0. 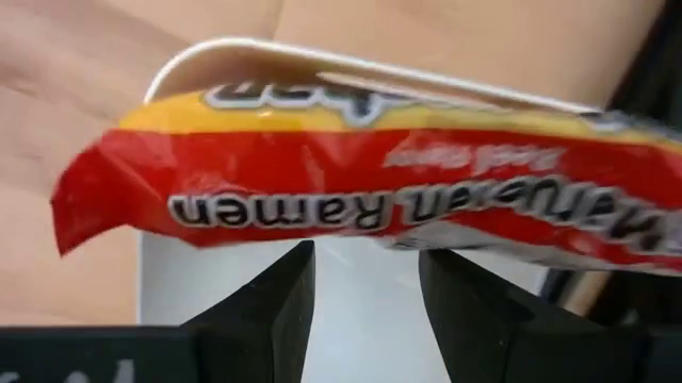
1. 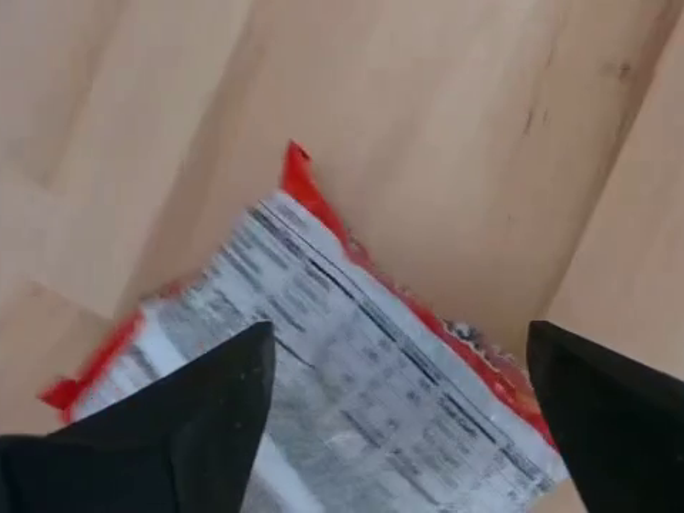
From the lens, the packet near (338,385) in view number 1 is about 16.0 cm away.
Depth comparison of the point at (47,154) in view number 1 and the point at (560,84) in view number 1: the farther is the point at (47,154) in view number 1.
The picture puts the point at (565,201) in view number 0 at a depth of 6.5 cm.
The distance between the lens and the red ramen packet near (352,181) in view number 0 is 5.9 cm.
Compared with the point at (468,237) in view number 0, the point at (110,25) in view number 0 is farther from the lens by 7.1 cm.
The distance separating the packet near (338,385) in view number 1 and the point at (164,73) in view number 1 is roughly 13.4 cm.
